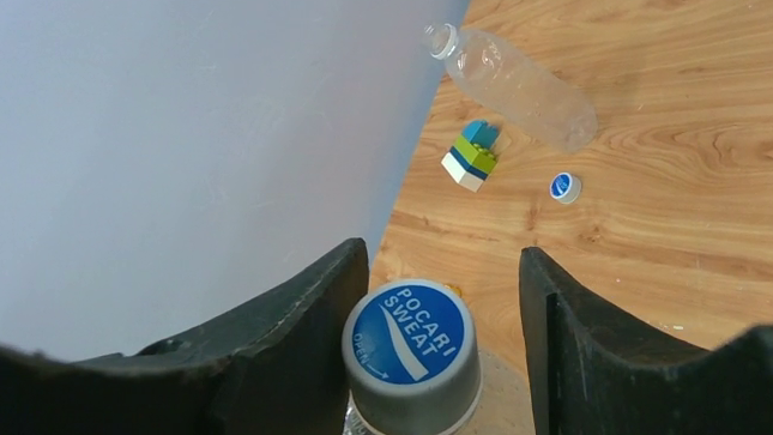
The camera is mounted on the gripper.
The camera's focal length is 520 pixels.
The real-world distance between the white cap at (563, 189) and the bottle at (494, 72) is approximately 147 millimeters.
